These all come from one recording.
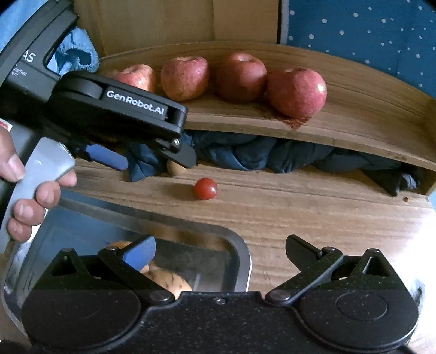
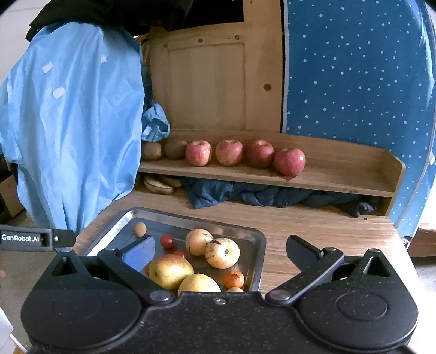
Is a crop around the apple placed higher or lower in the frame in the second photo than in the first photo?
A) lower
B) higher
A
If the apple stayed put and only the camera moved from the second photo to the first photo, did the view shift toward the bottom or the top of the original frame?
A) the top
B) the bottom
B
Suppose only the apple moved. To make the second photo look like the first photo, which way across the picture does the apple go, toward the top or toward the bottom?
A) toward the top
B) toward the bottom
A
